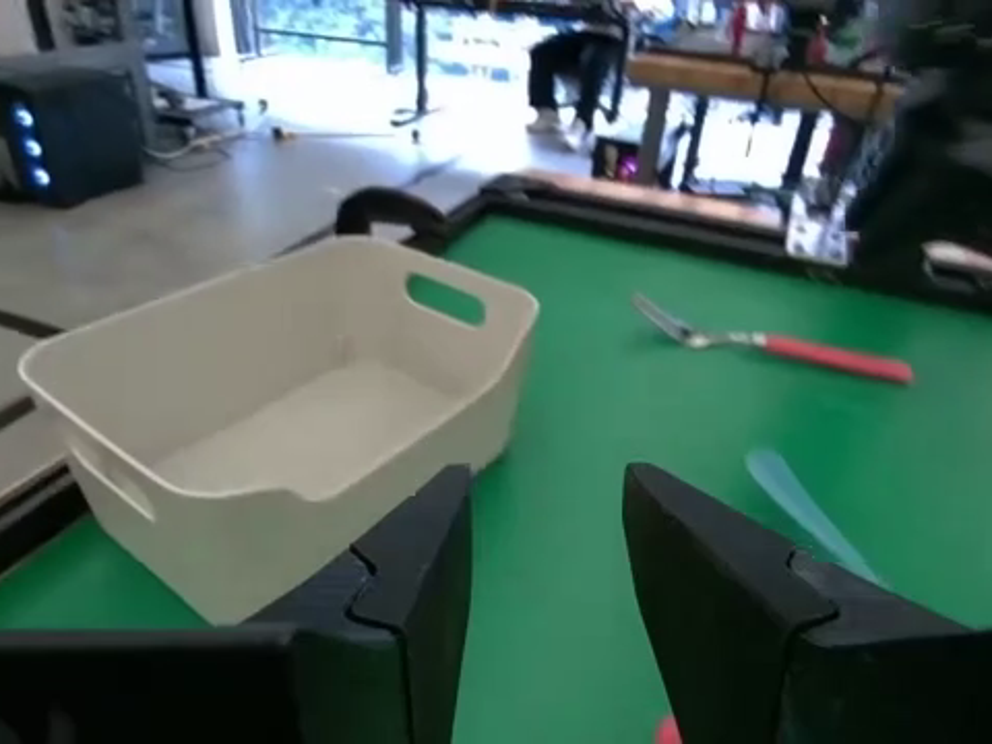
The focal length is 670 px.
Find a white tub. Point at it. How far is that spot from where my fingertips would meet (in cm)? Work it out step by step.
Where the fingertips would meet: pixel (550, 496), depth ≈ 11.0 cm
White tub: pixel (296, 414), depth ≈ 37.3 cm
Forward = object depth - fingertip depth = 37.3 - 11.0 = 26.3 cm
Right of the fingertips ≈ -11.7 cm
Down from the fingertips ≈ 0.0 cm
Straight-line distance = √(forward² + right² + down²) = √(26.3² + (-11.7)² + 0.0²) = 28.8 cm
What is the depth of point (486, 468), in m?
0.35
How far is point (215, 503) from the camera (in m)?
0.21
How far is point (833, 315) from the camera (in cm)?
52.1
